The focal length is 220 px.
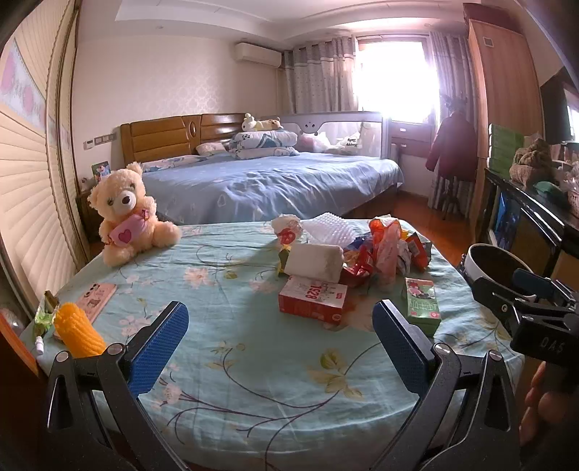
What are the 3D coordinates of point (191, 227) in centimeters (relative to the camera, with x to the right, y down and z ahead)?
(-23.6, -2.9, 57.5)

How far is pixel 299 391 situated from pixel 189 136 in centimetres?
280.0

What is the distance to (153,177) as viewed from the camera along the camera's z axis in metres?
1.250

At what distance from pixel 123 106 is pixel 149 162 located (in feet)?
2.752

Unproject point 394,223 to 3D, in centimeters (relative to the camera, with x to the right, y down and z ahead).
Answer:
(18.9, -2.4, 33.1)

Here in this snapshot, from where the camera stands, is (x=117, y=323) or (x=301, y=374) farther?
(x=117, y=323)

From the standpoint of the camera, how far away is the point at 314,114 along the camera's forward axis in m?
2.240

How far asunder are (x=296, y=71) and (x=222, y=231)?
11.398ft

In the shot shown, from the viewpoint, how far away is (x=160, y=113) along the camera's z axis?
2.061 metres

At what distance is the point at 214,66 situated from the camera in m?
2.303

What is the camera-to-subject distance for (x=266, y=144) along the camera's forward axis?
1.912 m

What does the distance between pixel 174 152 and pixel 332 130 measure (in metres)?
1.831

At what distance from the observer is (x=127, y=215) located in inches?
15.67

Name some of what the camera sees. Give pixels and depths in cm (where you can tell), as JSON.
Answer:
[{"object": "pink phone", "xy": [96, 295], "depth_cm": 29.8}, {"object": "flowered tablecloth", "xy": [235, 348], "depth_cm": 23.6}, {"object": "bed", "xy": [271, 181], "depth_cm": 79.1}, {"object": "teddy bear", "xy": [125, 214], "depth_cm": 38.9}, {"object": "red carton", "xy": [313, 299], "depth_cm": 27.2}, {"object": "yellow corn toy", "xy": [78, 330]}]

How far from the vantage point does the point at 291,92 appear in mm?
3041

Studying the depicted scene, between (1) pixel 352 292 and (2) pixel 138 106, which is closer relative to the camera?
(1) pixel 352 292

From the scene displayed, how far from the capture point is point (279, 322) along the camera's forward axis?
27.6 cm

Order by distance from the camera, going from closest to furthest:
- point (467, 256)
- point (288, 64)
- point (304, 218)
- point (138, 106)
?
point (467, 256) → point (304, 218) → point (138, 106) → point (288, 64)
